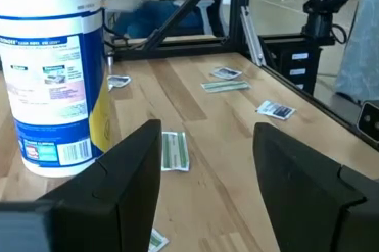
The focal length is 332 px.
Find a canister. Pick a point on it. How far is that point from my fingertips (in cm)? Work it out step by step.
Where the fingertips would meet: pixel (215, 139), depth ≈ 11.0 cm
Canister: pixel (51, 68), depth ≈ 33.0 cm
Forward = object depth - fingertip depth = 33.0 - 11.0 = 22.0 cm
Right of the fingertips ≈ -14.3 cm
Down from the fingertips ≈ -3.2 cm
Straight-line distance = √(forward² + right² + down²) = √(22.0² + (-14.3)² + (-3.2)²) = 26.4 cm
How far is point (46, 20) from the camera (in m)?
0.31
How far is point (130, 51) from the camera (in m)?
0.79
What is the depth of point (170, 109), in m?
0.55
